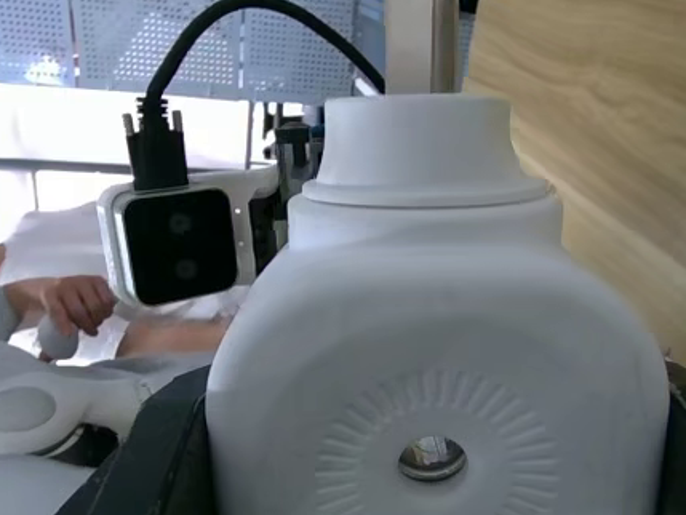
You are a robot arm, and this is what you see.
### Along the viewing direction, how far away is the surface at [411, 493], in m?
0.079 m

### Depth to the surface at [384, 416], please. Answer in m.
0.076 m

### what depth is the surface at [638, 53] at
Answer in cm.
36.0 cm

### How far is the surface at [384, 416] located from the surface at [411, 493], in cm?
1.2 cm

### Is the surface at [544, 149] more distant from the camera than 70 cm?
no

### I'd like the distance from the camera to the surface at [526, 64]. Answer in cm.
49.5 cm

